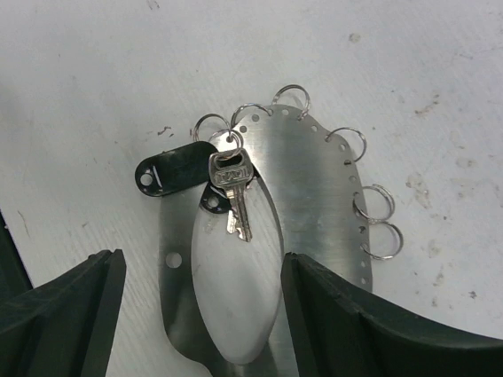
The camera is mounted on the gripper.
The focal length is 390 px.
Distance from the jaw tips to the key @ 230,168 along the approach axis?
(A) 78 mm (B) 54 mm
A
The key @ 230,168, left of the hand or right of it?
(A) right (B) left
A
